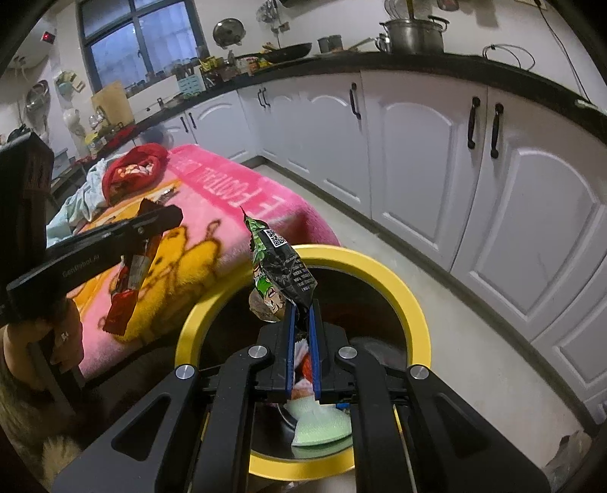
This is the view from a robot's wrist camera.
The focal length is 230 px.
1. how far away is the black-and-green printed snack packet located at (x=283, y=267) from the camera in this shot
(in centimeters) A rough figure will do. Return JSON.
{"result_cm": 13}
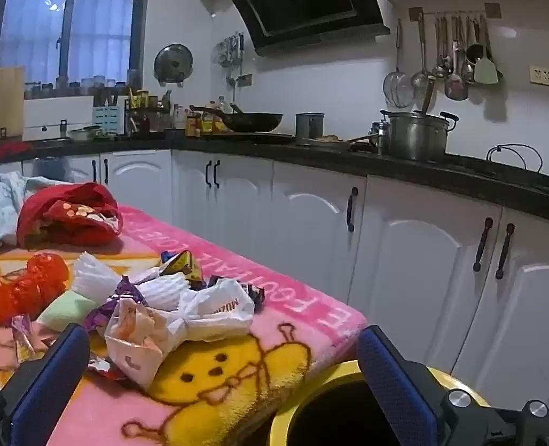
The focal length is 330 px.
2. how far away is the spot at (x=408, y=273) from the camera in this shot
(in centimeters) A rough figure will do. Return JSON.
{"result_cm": 81}
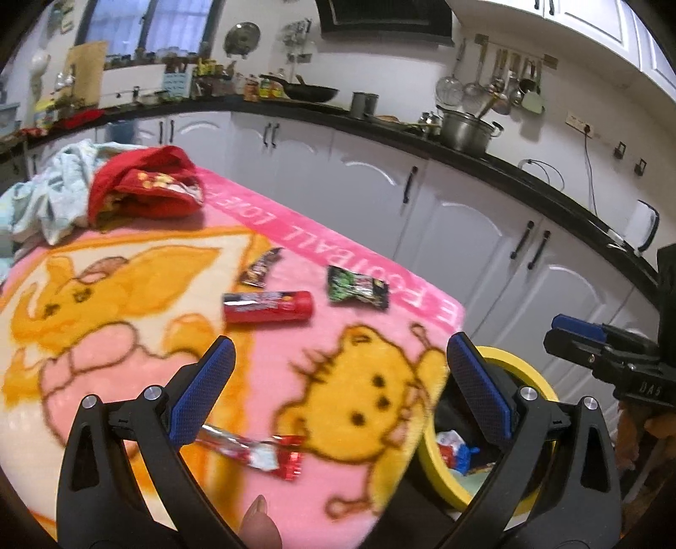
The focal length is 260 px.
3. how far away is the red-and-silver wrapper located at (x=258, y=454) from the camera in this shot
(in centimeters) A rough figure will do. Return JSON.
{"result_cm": 13}
